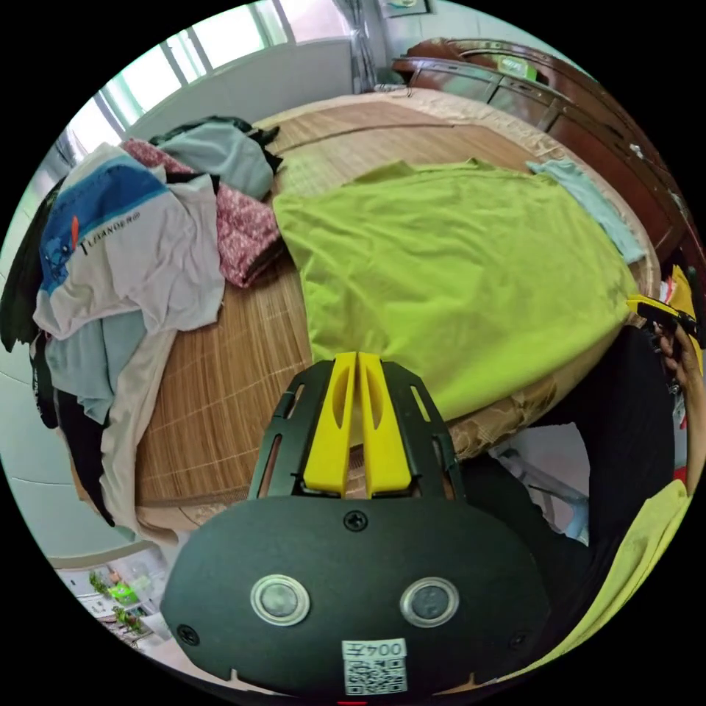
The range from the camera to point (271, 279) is 0.312 m.
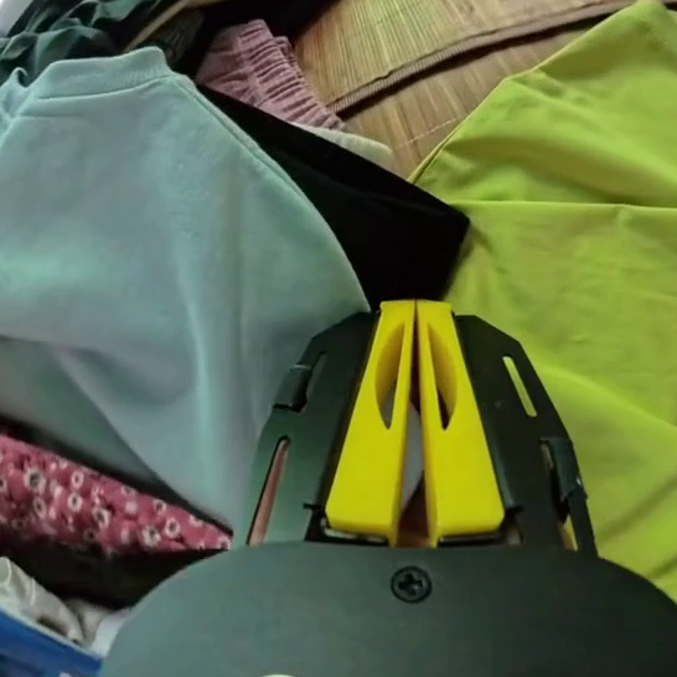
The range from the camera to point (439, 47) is 0.231 m.
